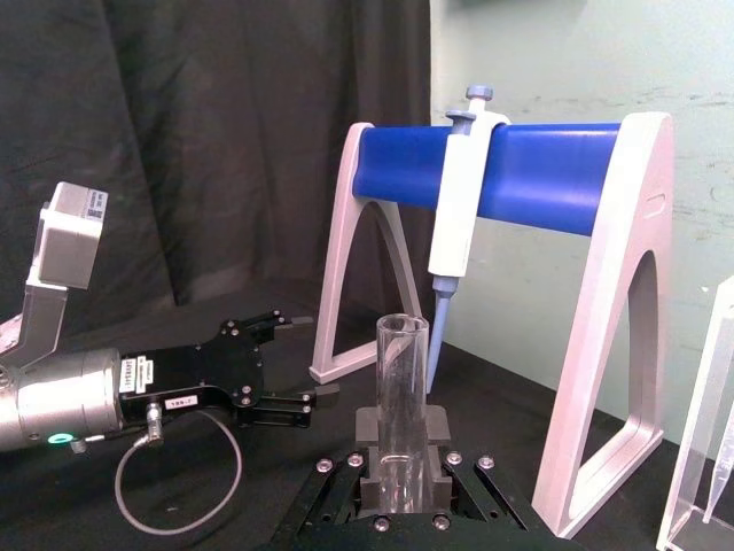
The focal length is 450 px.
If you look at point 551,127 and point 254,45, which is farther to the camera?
point 254,45

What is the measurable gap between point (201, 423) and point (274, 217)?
0.428 meters

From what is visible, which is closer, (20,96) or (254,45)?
(20,96)

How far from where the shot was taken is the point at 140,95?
0.619m

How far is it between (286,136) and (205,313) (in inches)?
12.67

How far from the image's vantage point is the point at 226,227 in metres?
0.756

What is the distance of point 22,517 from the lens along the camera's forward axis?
354 mm

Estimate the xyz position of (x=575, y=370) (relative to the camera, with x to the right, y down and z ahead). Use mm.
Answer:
(131, 59, 282)

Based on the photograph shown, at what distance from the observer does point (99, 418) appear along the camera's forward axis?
290 millimetres

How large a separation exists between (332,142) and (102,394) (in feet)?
2.004

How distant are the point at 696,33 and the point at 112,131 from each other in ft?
2.457

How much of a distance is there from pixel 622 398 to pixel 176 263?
761 millimetres

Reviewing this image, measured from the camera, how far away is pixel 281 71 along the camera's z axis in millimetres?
722

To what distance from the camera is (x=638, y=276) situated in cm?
30.5

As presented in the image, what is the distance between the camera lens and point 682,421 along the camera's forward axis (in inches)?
26.52

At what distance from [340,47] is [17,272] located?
0.587 metres

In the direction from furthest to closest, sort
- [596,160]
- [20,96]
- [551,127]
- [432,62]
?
[432,62]
[20,96]
[551,127]
[596,160]

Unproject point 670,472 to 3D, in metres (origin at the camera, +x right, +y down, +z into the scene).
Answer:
(0.250, 0.161, 0.368)

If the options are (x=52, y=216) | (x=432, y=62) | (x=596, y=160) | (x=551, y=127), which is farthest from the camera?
(x=432, y=62)

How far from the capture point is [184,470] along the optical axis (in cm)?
39.2

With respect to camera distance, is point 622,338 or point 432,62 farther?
point 432,62

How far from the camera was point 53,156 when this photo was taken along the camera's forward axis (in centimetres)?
57.5

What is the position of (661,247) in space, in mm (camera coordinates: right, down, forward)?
(189, -19, 287)
